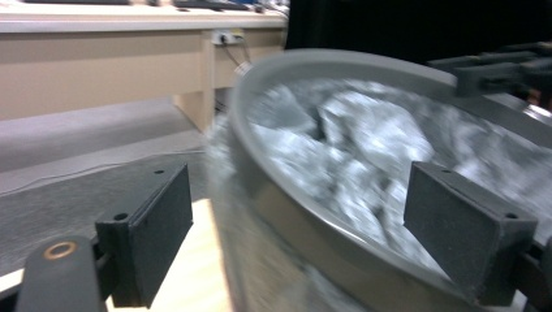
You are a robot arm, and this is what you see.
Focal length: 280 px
<question>Going by depth from the camera, is pixel x=438, y=143 the nearer one relative to pixel x=262, y=209?</question>
<answer>No</answer>
<question>What's the camera's distance to pixel x=352, y=92? Measure in mm.</question>
<answer>269 mm</answer>
<question>If you measured straight from pixel x=262, y=209 to pixel x=438, y=143 with a ruler, what would you get? Measure in mm.</question>
<answer>213 mm</answer>
<question>Give me the difference in range between pixel x=280, y=27 and pixel x=383, y=163, the first being farther. Measure in mm.</question>
<answer>1476 mm</answer>
<question>How much distance separates the camera from pixel x=173, y=200? Measure in mm.</question>
<answer>83 mm</answer>
<question>Pixel x=33, y=154 is how far from the camera? Measure in mm.</question>
<answer>1519 mm</answer>
